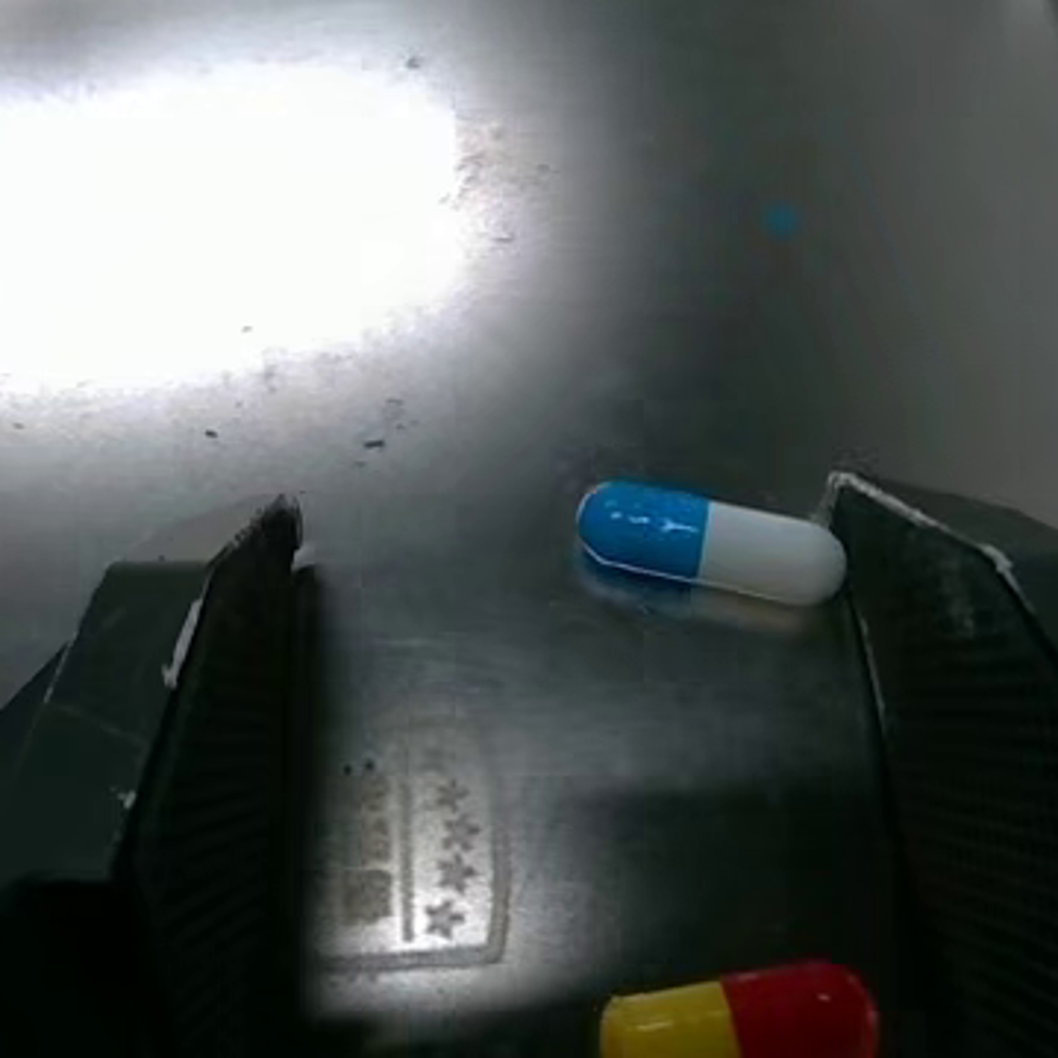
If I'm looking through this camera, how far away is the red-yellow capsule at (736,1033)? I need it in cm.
Approx. 8.1 centimetres.
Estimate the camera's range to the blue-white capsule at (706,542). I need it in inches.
Approx. 3.9 inches.
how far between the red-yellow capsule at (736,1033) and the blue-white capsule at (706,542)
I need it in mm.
Approx. 38 millimetres.
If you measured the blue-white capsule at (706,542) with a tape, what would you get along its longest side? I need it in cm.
Approx. 2.3 centimetres.
